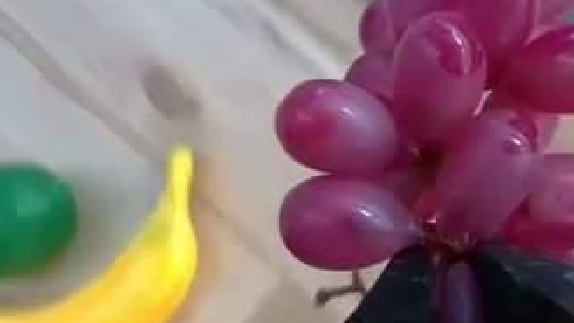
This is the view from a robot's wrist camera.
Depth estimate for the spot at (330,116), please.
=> approx. 10.2 cm
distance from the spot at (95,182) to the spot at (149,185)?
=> approx. 2.7 cm
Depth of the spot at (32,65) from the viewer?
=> approx. 30.6 cm
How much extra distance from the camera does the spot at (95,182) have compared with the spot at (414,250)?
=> approx. 19.8 cm
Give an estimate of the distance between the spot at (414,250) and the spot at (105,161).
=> approx. 22.5 cm
